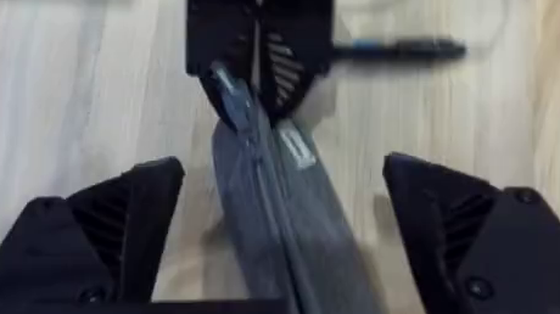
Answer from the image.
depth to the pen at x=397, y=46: 36 centimetres.
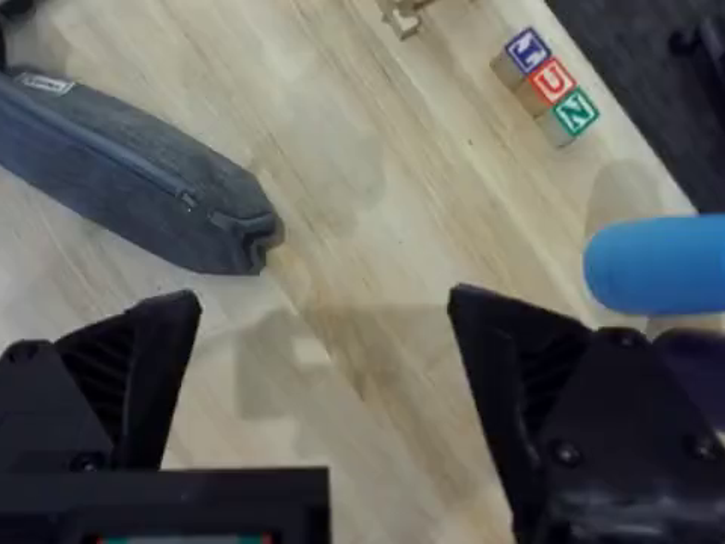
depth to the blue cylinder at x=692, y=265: 36 centimetres.
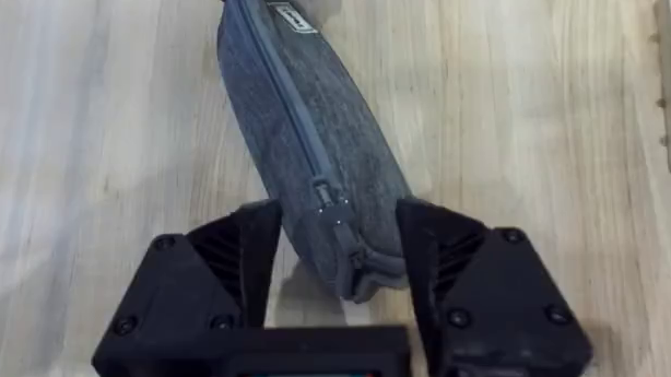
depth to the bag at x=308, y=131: 20 centimetres.
